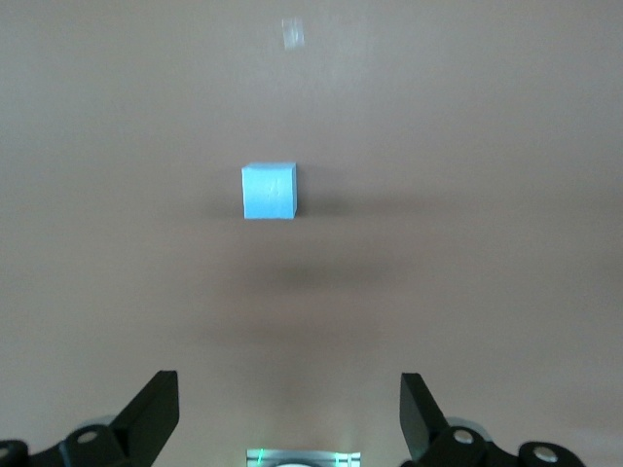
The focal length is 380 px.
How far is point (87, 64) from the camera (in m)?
0.46
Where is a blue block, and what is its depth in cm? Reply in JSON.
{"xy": [269, 182], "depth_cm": 44.4}
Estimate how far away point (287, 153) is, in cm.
48.6
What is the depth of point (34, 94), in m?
0.47
